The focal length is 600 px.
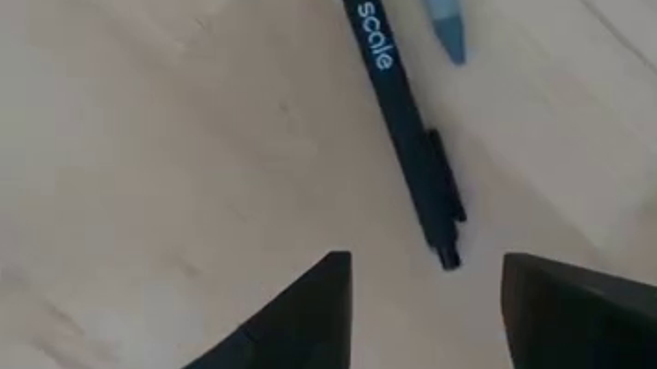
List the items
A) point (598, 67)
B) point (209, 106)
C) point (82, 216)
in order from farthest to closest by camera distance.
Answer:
point (82, 216), point (209, 106), point (598, 67)

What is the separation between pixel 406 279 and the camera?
195 mm

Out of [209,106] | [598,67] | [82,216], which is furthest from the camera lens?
[82,216]

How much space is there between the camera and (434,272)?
193 mm

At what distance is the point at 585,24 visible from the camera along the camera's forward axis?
0.16 metres

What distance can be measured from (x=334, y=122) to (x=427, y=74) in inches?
1.24

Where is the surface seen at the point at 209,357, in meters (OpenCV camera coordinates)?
(-0.013, 0.019, 0.067)

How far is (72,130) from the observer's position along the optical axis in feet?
0.65

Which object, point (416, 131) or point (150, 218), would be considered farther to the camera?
point (150, 218)

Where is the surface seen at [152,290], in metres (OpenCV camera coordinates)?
(-0.060, 0.036, 0.213)

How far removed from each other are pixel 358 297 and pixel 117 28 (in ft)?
0.37

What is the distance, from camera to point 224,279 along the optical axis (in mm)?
207

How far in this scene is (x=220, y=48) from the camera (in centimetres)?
18.1

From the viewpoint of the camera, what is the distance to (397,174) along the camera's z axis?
184 mm

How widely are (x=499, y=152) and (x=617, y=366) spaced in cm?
11.4

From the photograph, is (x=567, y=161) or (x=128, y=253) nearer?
(x=567, y=161)

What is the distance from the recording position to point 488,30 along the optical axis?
16.6 centimetres

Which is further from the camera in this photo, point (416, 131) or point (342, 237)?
point (342, 237)

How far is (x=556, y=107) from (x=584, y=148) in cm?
1.5

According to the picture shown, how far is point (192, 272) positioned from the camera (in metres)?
0.21

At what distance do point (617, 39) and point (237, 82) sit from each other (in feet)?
0.37

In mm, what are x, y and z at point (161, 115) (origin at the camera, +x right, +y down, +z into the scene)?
(-52, -22, 191)
